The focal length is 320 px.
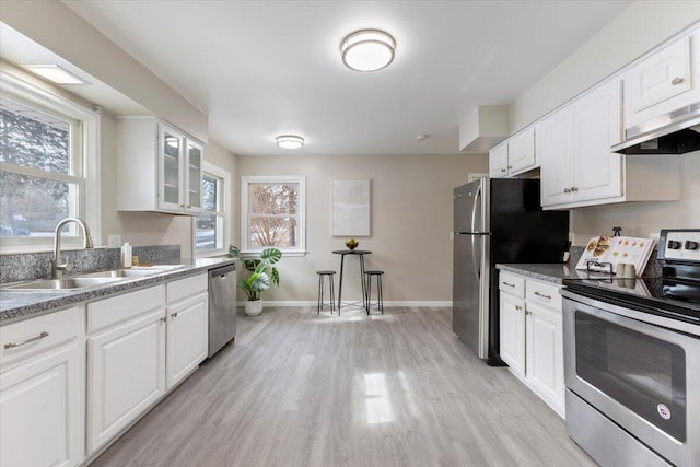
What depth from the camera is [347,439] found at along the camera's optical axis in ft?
6.16

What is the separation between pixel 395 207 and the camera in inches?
206

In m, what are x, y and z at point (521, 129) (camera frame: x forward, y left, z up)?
(3.03, -1.60, 0.97)

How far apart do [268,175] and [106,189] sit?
9.46 feet

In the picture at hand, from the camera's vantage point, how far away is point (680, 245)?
1747mm

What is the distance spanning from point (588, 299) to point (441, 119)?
8.45 ft

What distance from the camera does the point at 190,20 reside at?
77.4 inches

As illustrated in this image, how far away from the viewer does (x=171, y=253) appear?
3352mm

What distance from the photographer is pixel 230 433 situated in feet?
6.32

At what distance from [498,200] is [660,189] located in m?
1.08

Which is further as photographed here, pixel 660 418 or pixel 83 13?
pixel 83 13

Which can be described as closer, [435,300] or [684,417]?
[684,417]

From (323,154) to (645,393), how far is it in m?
4.66

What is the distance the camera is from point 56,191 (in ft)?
7.41

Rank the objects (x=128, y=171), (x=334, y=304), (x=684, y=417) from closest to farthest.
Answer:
(x=684, y=417)
(x=128, y=171)
(x=334, y=304)

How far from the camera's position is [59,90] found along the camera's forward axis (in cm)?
215

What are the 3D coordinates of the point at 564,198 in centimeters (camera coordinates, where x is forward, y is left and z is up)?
(241, -159, 26)

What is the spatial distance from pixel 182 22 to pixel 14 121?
118 centimetres

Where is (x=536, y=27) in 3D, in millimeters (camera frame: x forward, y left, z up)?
(2049, -1176, 1296)

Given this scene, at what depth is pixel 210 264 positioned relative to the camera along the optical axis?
2.98m

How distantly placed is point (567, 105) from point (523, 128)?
62 cm

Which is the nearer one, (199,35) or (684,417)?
(684,417)

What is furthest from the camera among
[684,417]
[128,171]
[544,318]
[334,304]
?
[334,304]
